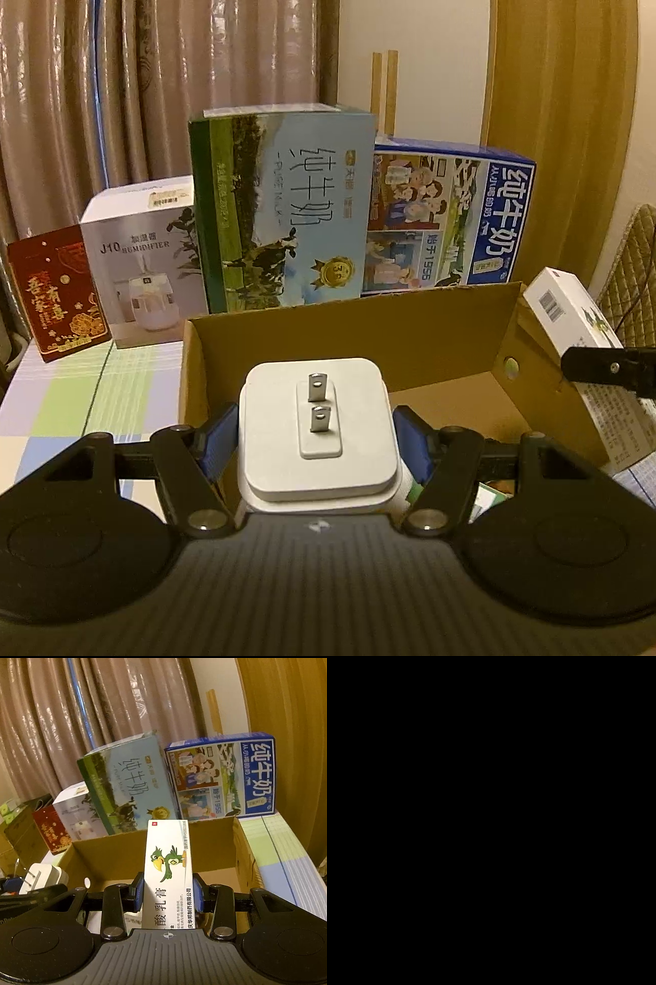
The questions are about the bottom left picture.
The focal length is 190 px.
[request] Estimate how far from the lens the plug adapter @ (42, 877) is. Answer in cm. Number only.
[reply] 18.6
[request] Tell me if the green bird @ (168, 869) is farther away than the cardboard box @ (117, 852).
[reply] No
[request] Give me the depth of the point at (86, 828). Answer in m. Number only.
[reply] 0.525
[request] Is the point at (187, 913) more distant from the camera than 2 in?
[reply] Yes
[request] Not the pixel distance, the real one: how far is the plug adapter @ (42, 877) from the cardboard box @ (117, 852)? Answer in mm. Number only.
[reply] 190
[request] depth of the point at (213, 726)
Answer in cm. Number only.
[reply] 86.8
